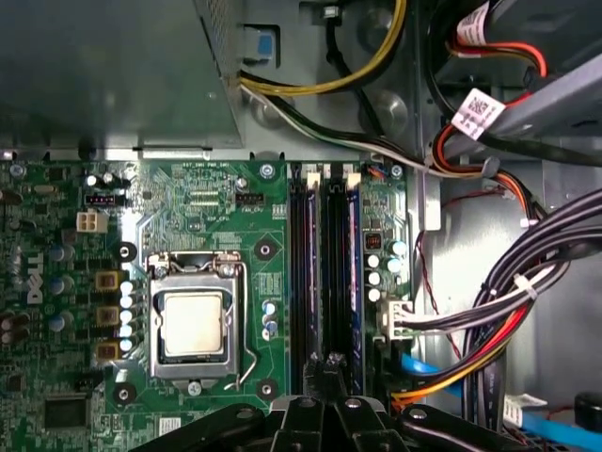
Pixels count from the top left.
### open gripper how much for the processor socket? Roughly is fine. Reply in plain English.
Side to side, the width of the processor socket is about 1 in.

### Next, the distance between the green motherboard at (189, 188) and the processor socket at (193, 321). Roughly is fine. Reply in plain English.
A string stretched from the green motherboard to the processor socket would measure 3 in.

